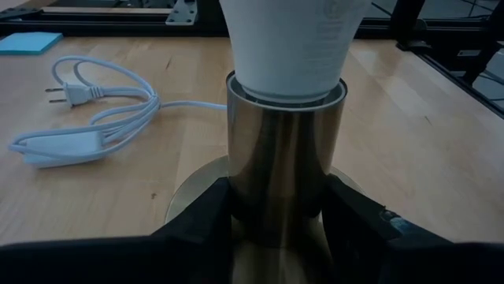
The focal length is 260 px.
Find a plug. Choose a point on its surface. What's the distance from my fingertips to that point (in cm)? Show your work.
Where the fingertips would meet: at (277, 188), depth: about 11.0 cm
Plug: at (79, 94), depth: about 28.5 cm
Forward = object depth - fingertip depth = 28.5 - 11.0 = 17.5 cm
Right of the fingertips: about -20.6 cm
Down from the fingertips: about -7.5 cm
Straight-line distance = sqrt(forward^2 + right^2 + down^2) = sqrt(17.5^2 + (-20.6)^2 + (-7.5)^2) = 28.1 cm
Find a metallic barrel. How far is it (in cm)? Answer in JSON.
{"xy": [282, 134], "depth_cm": 7.1}
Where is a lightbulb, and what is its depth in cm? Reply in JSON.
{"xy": [291, 35], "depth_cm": 5.8}
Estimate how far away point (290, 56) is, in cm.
6.1
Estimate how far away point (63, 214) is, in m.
0.186
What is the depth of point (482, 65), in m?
0.526
